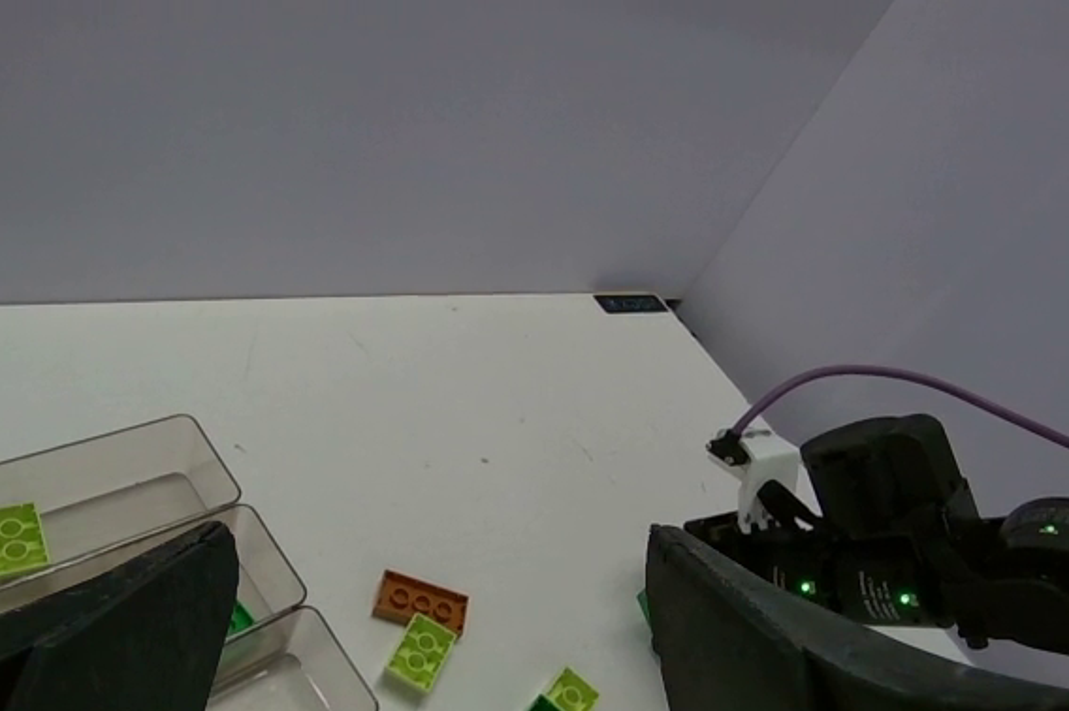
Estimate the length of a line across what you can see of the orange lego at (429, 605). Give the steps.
Real size ≈ 6.1 cm
Endpoints: (379, 592), (463, 615)
Size in pixels = √((463 - 379)² + (615 - 592)²) = 87 px
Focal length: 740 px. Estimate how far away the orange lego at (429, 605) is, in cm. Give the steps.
Distance from the camera = focal length × real size / size in pixels = 740 × 6.1 / 87 = 51.9 cm
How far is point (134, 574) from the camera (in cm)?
11.1
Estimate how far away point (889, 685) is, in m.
0.067
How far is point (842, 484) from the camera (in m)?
0.418
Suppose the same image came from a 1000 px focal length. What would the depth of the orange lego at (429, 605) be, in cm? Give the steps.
Distance from the camera = focal length × real size / size in pixels = 1000 × 6.1 / 87 = 70.1 cm
